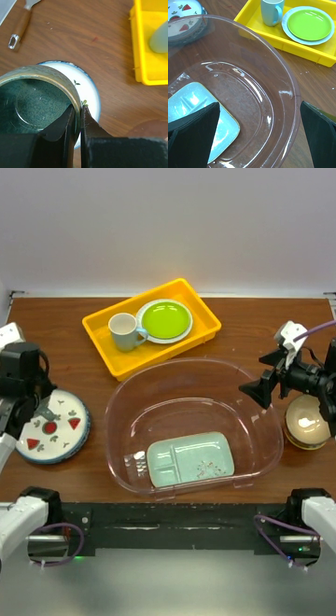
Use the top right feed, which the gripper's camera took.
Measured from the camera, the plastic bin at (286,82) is 11.3 inches away.
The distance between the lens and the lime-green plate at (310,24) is 19.3 inches.
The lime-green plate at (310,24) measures 5.9 inches across.
